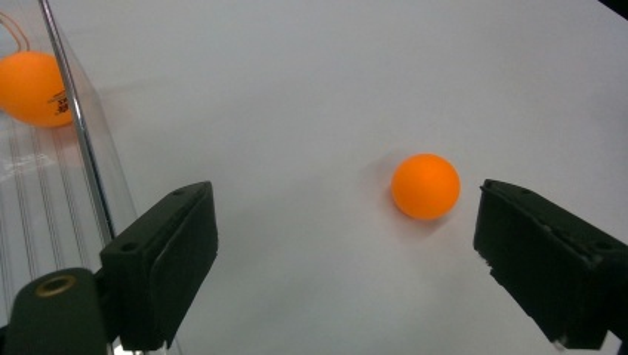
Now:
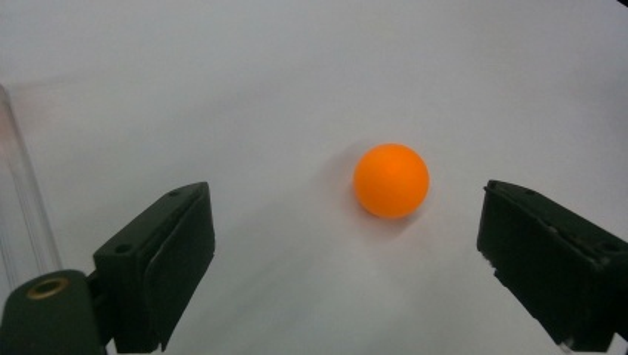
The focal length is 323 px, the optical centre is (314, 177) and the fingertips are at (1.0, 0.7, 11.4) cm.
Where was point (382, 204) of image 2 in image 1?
[418, 207]
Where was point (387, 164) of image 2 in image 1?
[422, 172]
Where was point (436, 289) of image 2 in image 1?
[461, 285]
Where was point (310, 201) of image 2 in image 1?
[350, 202]
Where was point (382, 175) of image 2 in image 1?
[419, 181]
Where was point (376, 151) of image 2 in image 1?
[413, 160]
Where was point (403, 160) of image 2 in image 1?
[437, 169]
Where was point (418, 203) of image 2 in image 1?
[449, 207]
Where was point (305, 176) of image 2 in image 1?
[346, 180]
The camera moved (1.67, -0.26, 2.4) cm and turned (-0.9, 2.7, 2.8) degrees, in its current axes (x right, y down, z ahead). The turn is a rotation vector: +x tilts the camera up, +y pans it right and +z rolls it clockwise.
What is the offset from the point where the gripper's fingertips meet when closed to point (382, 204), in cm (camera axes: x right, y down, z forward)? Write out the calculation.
Match in image 1: (418, 207)
Lens distortion: small
Without the rotation = (418, 207) rotated by (0.9, -2.7, -2.8) degrees = (403, 197)
Disparity in x = 403 - 382 = 21 px
Pixels from centre = 403 - 314 = 89 px
Depth = (focal length · move right - pixels from centre · move ahead) / disparity = (323 · 1.67 - 89 · 2.4) / 21 = (539.41 - 213.6) / 21 = 325.81 / 21 = 15.5 cm
Right of the camera = (x - centre x) · depth / focal length = (382 - 314) · 15.5 / 323 = 3.3 cm
Down from the camera = (y - centre y) · depth / focal length = (204 - 177) · 15.5 / 323 = 1.3 cm
Offset = (right, down, depth) - fingertips = (3.3, 1.3, 15.5) - (1.0, 0.7, 11.4) = (2.3, 0.6, 4.1) cm
Between the fingers? no
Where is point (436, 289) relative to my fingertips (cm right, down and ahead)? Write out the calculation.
Match in image 1: (461, 285)
Lens distortion: small
Without the rotation = (461, 285) rotated by (0.9, -2.7, -2.8) degrees = (447, 271)
Disparity in y = 271 - 289 = -18 px
Pixels from centre = 271 - 177 = 94 px
Depth = (focal length · move down - pixels from centre · move ahead) / disparity = (323 · (-0.26) - 94 · 2.4) / (-18) = (-83.98 - 225.6) / (-18) = -309.58 / (-18) = 17.2 cm
Right of the camera = (x - centre x) · depth / focal length = (436 - 314) · 17.2 / 323 = 6.5 cm
Down from the camera = (y - centre y) · depth / focal length = (289 - 177) · 17.2 / 323 = 6.0 cm
Offset = (right, down, depth) - fingertips = (6.5, 6.0, 17.2) - (1.0, 0.7, 11.4) = (5.5, 5.3, 5.8) cm
Between the fingers? no
